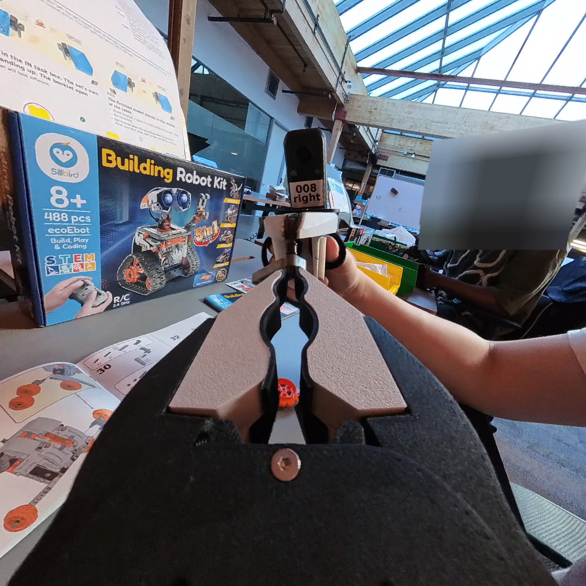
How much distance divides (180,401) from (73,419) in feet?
0.678

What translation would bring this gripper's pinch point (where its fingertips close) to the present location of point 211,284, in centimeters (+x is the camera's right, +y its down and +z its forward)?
(-17.3, -0.4, 37.1)

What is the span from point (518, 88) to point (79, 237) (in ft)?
24.426

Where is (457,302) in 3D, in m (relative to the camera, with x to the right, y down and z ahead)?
(0.676, 0.038, 1.013)

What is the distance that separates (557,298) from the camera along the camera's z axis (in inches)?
40.07

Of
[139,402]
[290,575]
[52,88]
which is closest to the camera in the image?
[290,575]

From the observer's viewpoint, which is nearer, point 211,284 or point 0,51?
point 0,51

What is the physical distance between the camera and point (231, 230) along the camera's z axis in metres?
0.509

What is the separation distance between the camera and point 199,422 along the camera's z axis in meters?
0.062

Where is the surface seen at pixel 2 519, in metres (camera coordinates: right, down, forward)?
(-0.173, 0.135, 0.146)

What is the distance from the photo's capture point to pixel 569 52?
4.408m

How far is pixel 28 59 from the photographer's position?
294 millimetres

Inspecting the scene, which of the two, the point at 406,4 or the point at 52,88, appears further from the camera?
the point at 406,4

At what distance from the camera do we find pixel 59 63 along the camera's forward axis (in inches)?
12.58

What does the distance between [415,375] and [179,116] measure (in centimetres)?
61.2

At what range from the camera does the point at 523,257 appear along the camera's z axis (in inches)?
37.09

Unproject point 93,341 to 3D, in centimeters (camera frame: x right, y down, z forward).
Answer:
(-24.1, 5.8, 29.7)

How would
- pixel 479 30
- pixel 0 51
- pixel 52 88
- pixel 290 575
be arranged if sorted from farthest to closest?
pixel 479 30, pixel 52 88, pixel 0 51, pixel 290 575

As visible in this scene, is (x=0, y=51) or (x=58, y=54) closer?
(x=0, y=51)

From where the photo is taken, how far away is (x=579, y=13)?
4087mm

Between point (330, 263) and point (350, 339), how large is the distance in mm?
194

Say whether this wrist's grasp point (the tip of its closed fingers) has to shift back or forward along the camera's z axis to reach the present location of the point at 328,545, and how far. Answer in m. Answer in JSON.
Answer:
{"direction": "back", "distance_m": 0.112}

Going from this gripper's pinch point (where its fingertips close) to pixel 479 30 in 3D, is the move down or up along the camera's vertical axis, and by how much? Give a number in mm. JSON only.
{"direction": "up", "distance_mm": 5090}

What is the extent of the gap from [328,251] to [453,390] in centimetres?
27.2

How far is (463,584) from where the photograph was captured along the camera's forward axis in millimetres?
37

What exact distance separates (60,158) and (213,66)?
18.254 feet

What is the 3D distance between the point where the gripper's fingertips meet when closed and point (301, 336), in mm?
297
